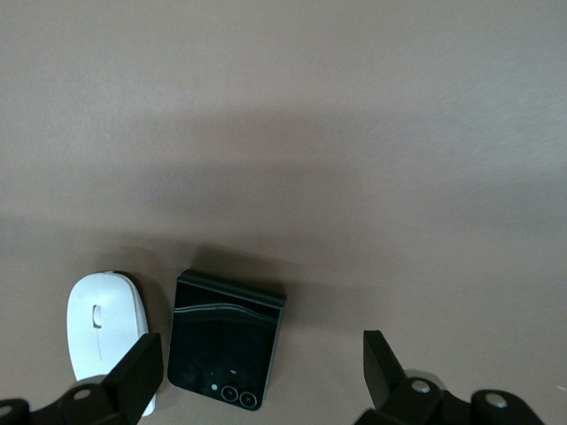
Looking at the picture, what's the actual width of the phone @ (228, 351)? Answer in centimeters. 6.8
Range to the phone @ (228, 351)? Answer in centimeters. 21.9
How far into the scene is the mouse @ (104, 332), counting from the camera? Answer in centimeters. 22.6
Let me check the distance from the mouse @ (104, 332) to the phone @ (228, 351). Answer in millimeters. 84
